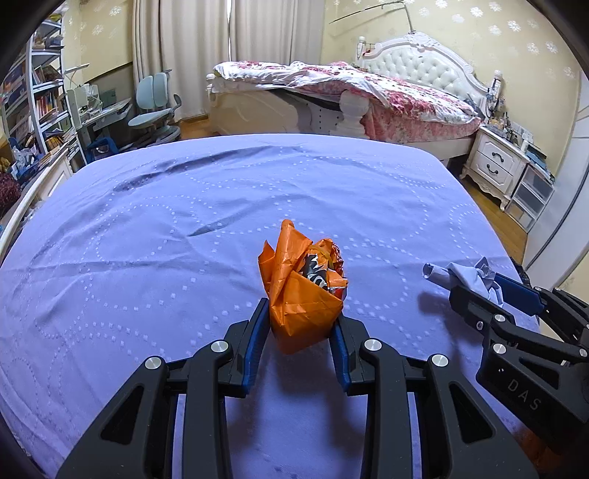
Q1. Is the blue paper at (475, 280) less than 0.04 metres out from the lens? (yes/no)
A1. No

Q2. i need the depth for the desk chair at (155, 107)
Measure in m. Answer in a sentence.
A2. The z-distance from the camera to the desk chair at (155, 107) is 1.622 metres.

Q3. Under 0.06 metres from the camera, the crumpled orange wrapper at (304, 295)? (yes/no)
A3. No

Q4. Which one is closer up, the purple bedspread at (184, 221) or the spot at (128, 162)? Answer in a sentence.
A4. Checking the purple bedspread at (184, 221) against the spot at (128, 162), the one with less depth is the purple bedspread at (184, 221).

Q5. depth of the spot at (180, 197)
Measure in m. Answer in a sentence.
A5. From the viewpoint of this photo, the spot at (180, 197) is 0.216 metres away.

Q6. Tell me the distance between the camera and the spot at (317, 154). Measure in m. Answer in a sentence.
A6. The camera is separated from the spot at (317, 154) by 0.283 metres.

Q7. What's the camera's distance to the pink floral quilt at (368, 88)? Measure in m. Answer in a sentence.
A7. The pink floral quilt at (368, 88) is at a depth of 0.512 metres.

